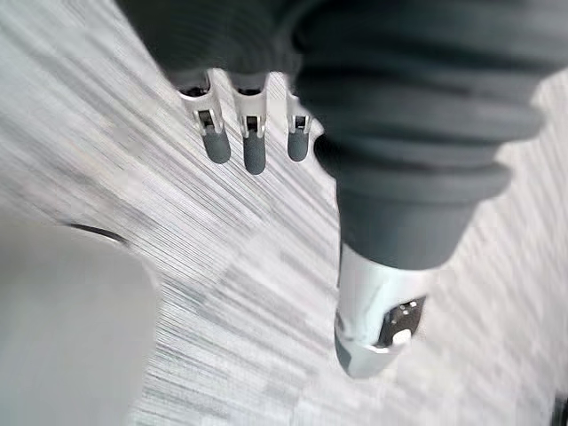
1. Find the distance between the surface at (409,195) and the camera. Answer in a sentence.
In camera coordinates, the surface at (409,195) has a depth of 6.2 cm.
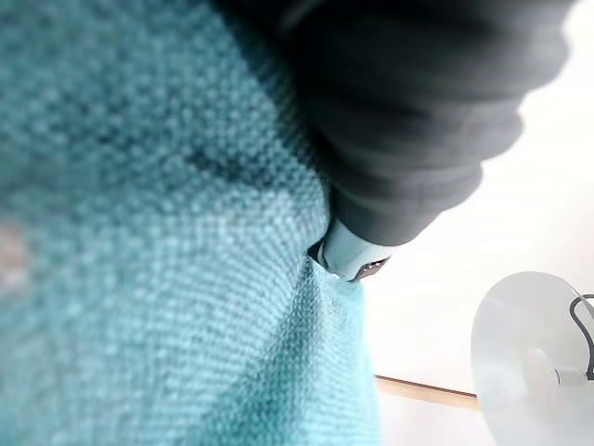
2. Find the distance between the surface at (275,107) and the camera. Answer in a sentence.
In camera coordinates, the surface at (275,107) has a depth of 6.8 cm.
